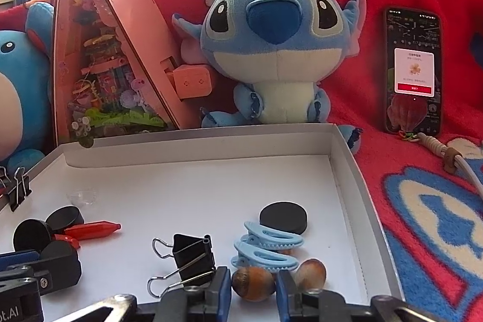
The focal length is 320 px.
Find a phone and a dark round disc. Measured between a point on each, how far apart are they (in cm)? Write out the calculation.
Phone: pixel (411, 32), depth ≈ 31.3 cm
Dark round disc: pixel (286, 216), depth ≈ 21.7 cm
Gap across the image ≈ 27.4 cm
Depth gap = 31.3 - 21.7 = 9.6 cm
Straight-line distance = √(gap across the image² + depth gap²) = √(27.4² + 9.6²) = 29.0 cm
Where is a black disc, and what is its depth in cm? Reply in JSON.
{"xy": [32, 233], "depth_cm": 18.8}
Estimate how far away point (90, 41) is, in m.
0.281
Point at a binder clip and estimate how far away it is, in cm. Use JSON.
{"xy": [193, 255], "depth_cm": 16.5}
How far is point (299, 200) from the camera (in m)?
0.240
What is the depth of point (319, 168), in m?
0.275
